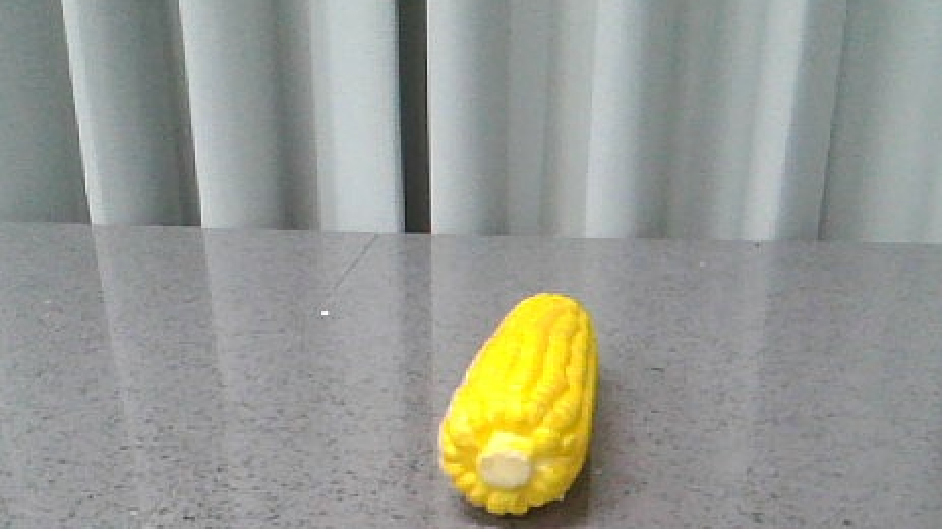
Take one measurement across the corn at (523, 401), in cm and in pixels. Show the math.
Actual size ≈ 4.8 cm
Edges: (465, 379), (590, 428)
Size in pixels = sqrt((590 - 465)^2 + (428 - 379)^2) = 134 px
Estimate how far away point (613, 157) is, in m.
0.710
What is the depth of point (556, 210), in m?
0.745
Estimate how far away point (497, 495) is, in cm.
32.8
